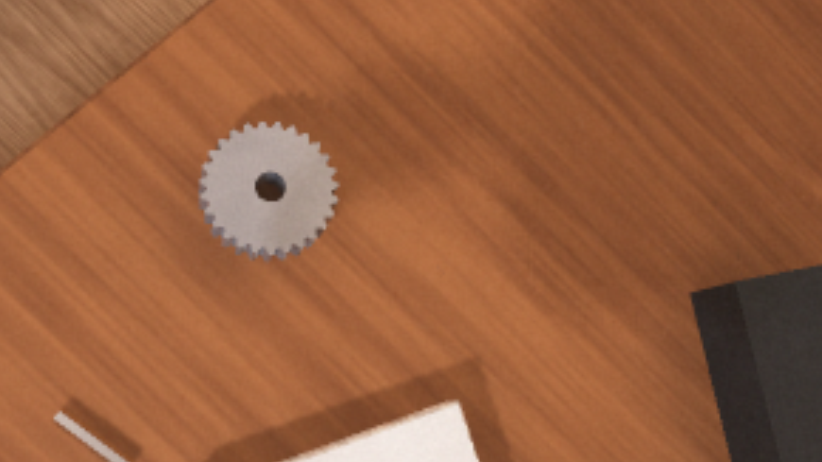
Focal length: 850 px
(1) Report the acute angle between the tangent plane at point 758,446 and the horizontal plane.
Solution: about 90 degrees
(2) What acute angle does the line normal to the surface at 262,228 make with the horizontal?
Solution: about 89 degrees
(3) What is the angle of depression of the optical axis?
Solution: about 71 degrees
